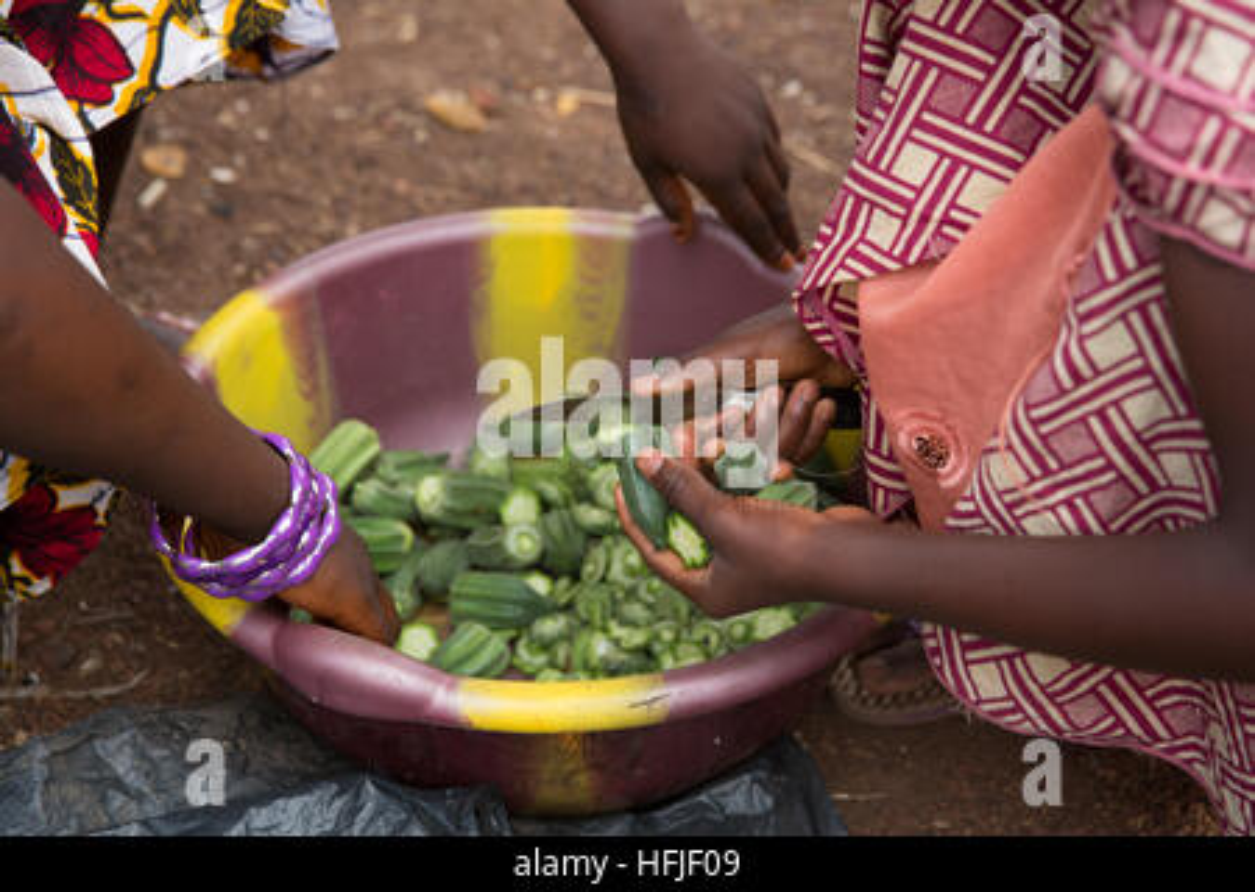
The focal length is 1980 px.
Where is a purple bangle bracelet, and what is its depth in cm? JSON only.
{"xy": [277, 544], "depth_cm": 91.3}
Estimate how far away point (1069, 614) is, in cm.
78.1
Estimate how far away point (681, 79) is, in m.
1.063
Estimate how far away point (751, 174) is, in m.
1.104
